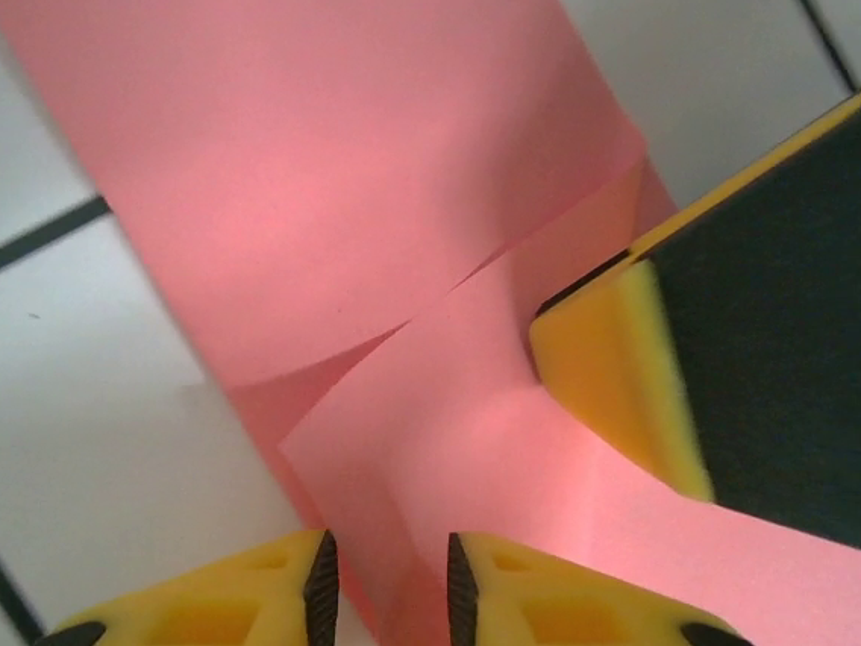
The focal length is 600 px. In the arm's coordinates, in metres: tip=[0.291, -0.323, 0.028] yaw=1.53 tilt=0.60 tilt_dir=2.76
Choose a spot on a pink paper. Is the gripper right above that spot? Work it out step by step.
Pink paper: at (314, 147)
Where the gripper would land: (373, 536)
Offset right in the image ≈ -0.011 m
Offset up in the image ≈ 0.072 m
Image right, in the arm's axes = (cos(yaw), sin(yaw)) = (cos(1.53), sin(1.53)) = (0.041, 0.999)
Image up, in the arm's axes = (-sin(yaw), cos(yaw)) = (-0.999, 0.041)
Move = offset right · image right + offset up · image up = -0.011 · (0.041, 0.999) + 0.072 · (-0.999, 0.041) = (-0.072, -0.008) m
New position = tip + move = (0.291, -0.323) + (-0.072, -0.008) = (0.219, -0.331) m
Length of the move = √((-0.072)² + (-0.008)²) = 0.072 m
Lined up (within 0.02 m)? 0.072 ≥ 0.02, so no
